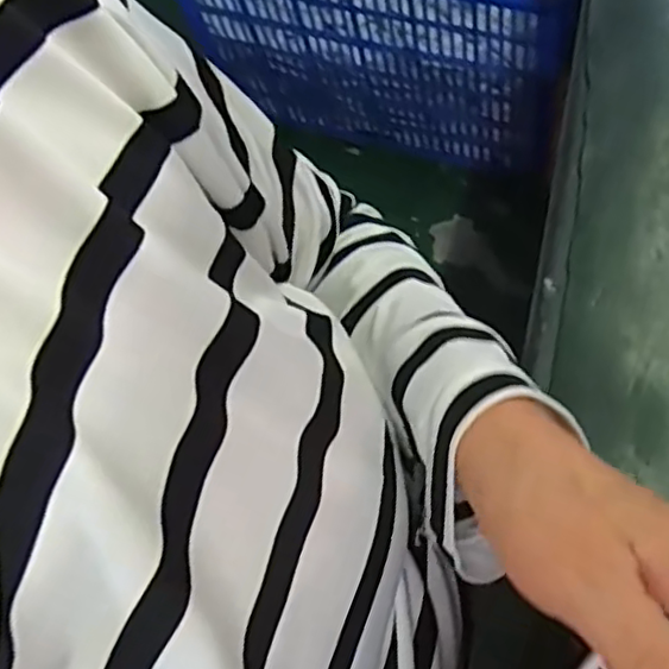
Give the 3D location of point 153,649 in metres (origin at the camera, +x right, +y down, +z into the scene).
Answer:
(-0.043, 0.080, 0.196)

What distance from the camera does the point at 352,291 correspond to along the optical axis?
0.33 m

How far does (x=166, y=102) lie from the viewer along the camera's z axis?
24.0 cm

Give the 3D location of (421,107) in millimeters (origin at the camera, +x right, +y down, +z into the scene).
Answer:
(154, -375, 1195)

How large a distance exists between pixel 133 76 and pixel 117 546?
13.4cm

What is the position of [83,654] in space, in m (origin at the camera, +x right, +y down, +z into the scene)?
(-0.056, 0.075, 0.185)

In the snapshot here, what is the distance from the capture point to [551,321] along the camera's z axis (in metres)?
0.36

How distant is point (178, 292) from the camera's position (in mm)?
222

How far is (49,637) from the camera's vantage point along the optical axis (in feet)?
0.59

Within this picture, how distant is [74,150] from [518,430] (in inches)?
6.00

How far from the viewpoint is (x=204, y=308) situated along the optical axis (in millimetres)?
226

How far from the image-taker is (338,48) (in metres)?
1.14

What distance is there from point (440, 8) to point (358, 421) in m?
0.90

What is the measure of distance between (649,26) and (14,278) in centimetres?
42.2

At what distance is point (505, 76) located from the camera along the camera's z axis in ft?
3.47

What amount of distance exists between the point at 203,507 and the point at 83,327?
0.06 m

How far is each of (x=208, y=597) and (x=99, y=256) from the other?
96 mm

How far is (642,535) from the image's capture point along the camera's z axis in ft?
0.65
